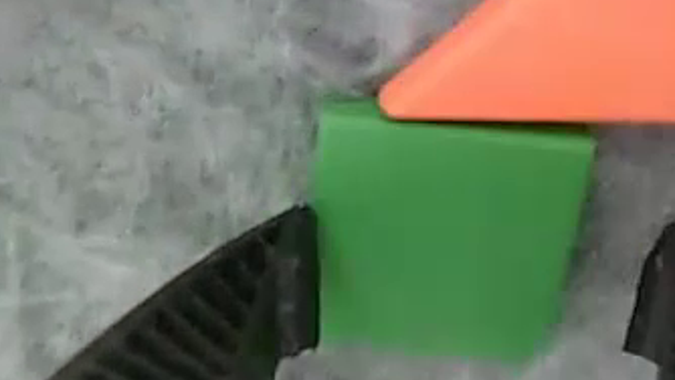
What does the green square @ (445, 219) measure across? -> Just about 3.3 centimeters.
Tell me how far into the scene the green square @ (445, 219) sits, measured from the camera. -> Roughly 11.7 centimeters.
